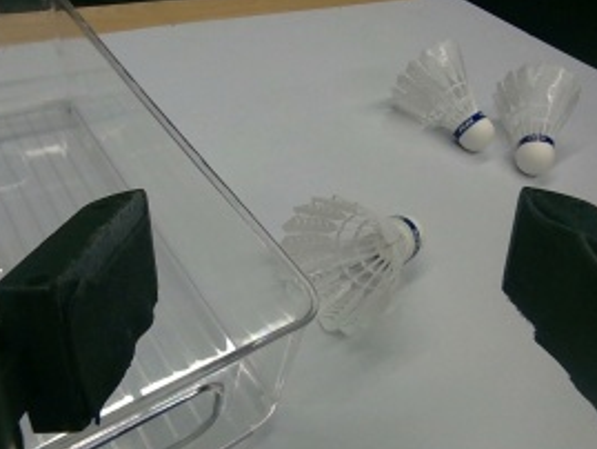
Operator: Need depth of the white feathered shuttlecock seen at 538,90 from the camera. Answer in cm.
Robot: Roughly 35.9 cm.
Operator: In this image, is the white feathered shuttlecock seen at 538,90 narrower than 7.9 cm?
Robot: Yes.
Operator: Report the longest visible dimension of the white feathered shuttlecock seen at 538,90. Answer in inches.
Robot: Roughly 2.8 in.
